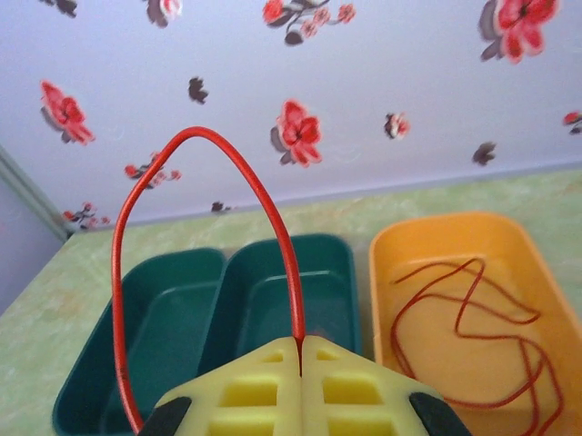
Depth-wise, point column 148, row 239 exceeds point column 95, row 91 by 89 millimetres.
Depth-wise, point column 440, row 138 exceeds point column 234, row 269 by 89 millimetres.
Relative to the camera, point column 49, row 343 sits at a depth of 535 millimetres.
